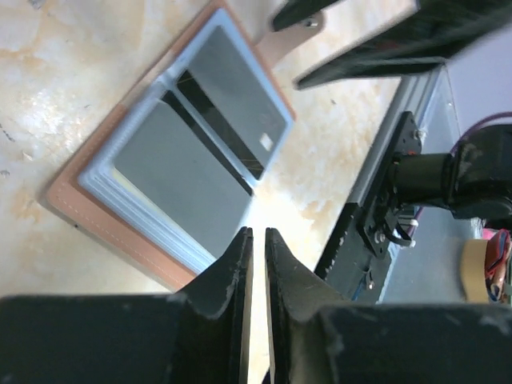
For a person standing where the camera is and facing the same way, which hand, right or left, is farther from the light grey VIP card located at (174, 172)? Right.
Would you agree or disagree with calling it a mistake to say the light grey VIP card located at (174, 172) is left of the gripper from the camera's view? Disagree.
